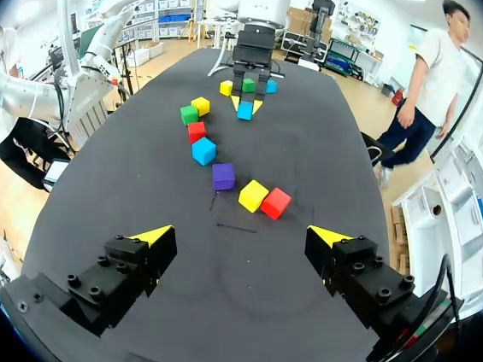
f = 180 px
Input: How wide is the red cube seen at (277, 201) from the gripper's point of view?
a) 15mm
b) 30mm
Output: b
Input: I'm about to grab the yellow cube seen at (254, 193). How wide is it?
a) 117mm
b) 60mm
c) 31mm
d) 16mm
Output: c
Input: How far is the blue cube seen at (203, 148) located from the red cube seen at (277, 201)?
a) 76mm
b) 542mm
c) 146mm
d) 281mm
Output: c
